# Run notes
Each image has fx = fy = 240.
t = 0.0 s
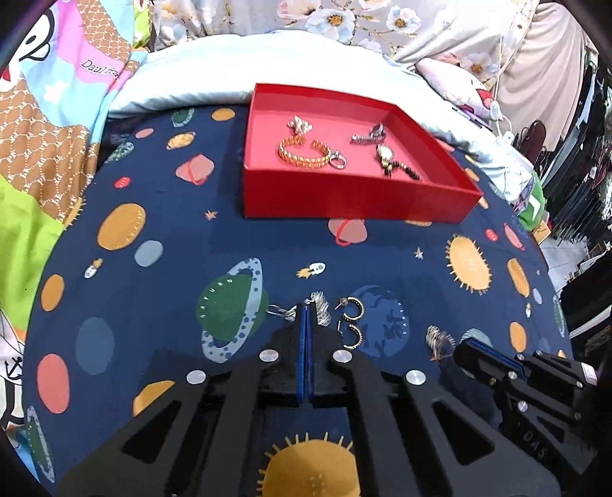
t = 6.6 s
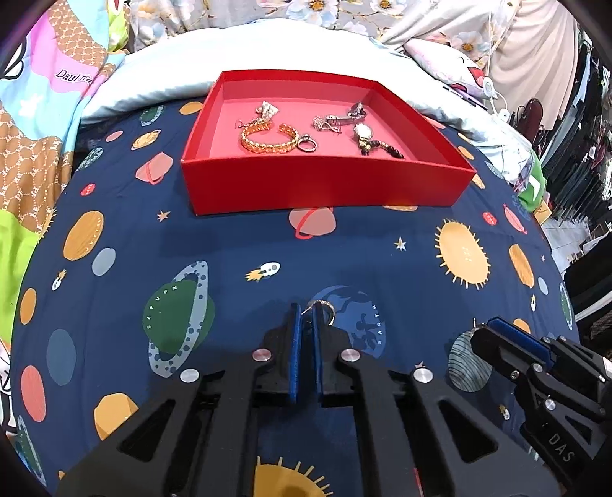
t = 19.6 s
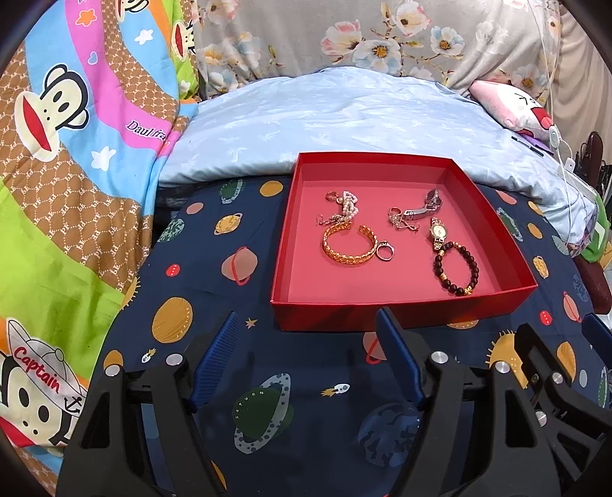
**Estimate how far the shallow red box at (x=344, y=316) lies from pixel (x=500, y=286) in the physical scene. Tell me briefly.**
Approximately 18.9 centimeters.

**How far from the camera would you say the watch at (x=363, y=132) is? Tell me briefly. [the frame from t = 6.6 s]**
I'd say 24.2 centimeters.

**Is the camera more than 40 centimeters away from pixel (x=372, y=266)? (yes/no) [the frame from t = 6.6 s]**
No

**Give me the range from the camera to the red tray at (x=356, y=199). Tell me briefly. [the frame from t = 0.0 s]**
Depth: 18.3 centimeters.

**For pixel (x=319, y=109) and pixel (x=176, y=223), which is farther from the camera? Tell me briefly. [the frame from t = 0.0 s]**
My answer is pixel (x=319, y=109).

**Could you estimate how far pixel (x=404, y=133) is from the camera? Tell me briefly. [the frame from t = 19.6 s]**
39.8 centimeters from the camera.

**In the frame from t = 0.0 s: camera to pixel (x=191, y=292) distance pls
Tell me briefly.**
Its depth is about 14.2 centimeters.

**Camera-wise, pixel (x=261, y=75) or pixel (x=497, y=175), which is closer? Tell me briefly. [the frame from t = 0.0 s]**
Pixel (x=261, y=75) is closer to the camera.

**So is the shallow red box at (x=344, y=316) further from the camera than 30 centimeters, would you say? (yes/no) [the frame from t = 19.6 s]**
No

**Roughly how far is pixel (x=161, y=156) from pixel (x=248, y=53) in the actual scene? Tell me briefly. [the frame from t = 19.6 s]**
roughly 77.0 centimeters

